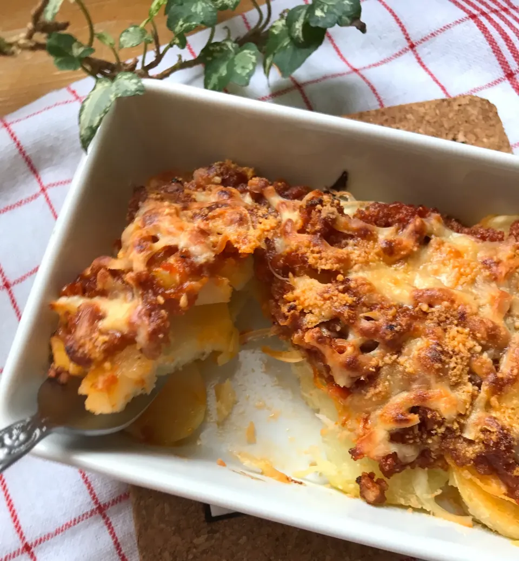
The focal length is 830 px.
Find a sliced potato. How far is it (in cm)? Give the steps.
Location: (173, 410)
Edge pixels: (145, 442), (201, 376)
Apparent size = sqrt((201 - 145)^2 + (442 - 376)^2) = 87 px
Real size: about 4.3 cm
Depth = focal length * real size / apparent size = 830 * 4.3 / 87 = 41.0 cm
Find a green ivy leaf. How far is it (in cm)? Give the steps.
Location: (105, 102)
Edge pixels: (79, 133), (132, 72)
Apparent size = sqrt((132 - 79)^2 + (133 - 72)^2) = 81 px
Real size: about 3.7 cm
Depth = focal length * real size / apparent size = 830 * 3.7 / 81 = 37.9 cm
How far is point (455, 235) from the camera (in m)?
0.40
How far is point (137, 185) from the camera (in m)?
0.43
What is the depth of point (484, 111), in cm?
46.6
